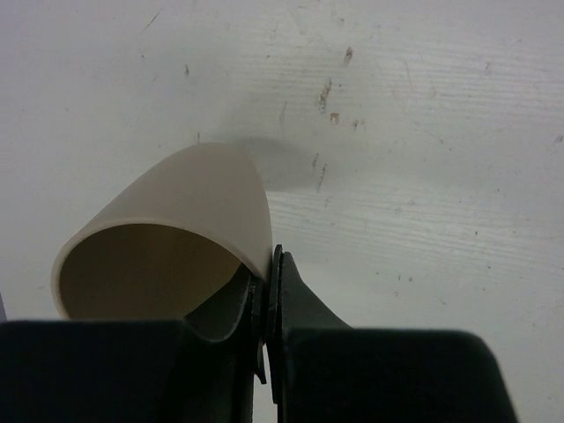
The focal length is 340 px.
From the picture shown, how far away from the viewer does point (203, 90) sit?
0.231 metres

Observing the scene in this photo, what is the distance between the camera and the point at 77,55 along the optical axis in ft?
0.789

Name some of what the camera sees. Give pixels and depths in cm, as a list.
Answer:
- white table (423, 132): 21.3 cm
- beige cup (167, 238): 17.5 cm

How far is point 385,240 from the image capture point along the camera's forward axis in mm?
243

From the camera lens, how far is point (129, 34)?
0.748 ft

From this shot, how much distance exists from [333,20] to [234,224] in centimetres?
15.0

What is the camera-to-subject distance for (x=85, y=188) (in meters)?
0.278

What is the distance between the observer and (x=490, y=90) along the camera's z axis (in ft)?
0.650

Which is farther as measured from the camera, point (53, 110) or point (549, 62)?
point (53, 110)

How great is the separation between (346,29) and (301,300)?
6.76 inches

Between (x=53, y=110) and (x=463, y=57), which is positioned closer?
(x=463, y=57)

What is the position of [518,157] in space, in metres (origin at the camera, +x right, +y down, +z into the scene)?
(0.141, -0.035, 0.208)

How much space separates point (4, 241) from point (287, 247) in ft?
0.890

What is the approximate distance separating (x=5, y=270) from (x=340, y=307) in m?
0.324

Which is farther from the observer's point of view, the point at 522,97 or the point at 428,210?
the point at 428,210

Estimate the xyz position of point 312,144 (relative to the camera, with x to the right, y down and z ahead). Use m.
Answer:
(0.017, -0.046, 0.230)

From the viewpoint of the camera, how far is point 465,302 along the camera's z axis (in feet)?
0.813

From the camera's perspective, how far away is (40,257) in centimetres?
31.6
